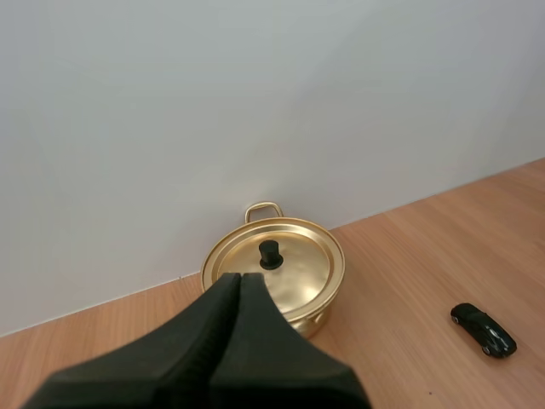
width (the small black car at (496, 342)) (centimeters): 2.8
